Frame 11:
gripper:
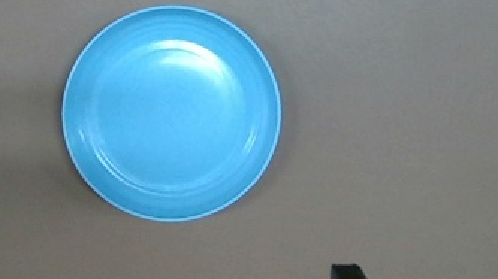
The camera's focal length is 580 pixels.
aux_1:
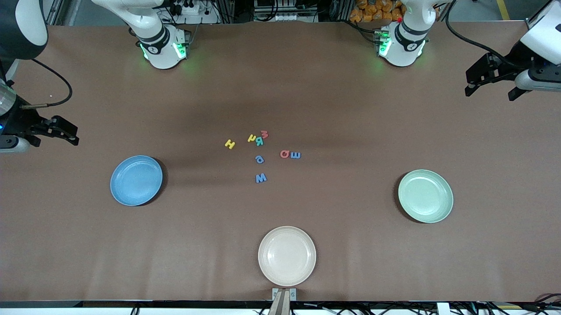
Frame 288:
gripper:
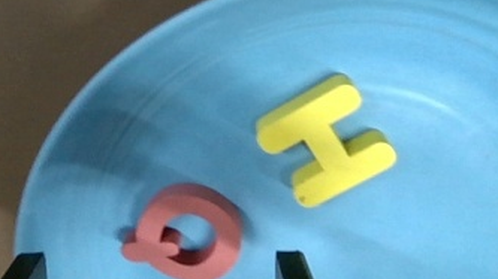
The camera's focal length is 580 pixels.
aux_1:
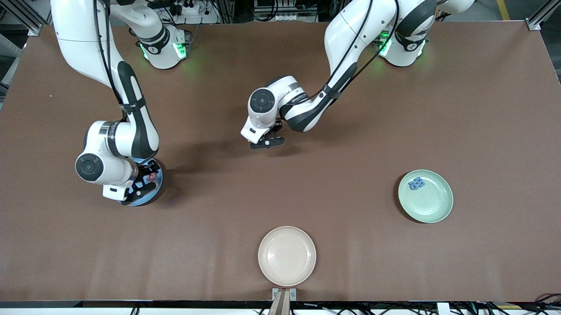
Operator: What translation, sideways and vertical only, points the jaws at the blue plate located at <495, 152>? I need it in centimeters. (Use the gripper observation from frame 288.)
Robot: Right: 9.7 centimetres and up: 3.3 centimetres.
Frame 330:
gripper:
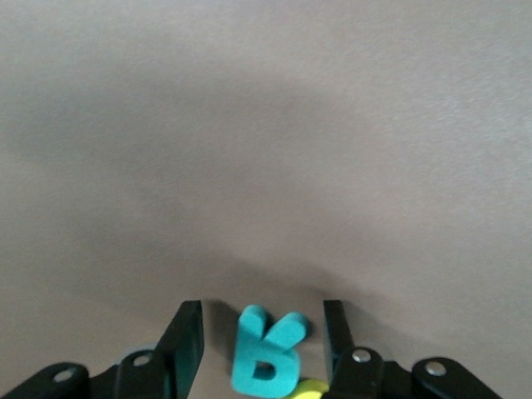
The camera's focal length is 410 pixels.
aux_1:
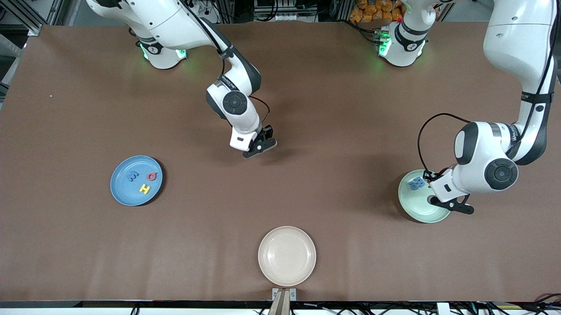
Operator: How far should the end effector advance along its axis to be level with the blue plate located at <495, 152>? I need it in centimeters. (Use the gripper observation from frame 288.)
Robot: Approx. 0.6 centimetres.
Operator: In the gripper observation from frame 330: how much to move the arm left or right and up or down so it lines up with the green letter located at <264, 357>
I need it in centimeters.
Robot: Right: 0.2 centimetres and down: 1.0 centimetres.
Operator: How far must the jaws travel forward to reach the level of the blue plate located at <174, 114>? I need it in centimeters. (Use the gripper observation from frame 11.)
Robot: Approx. 37.6 centimetres.
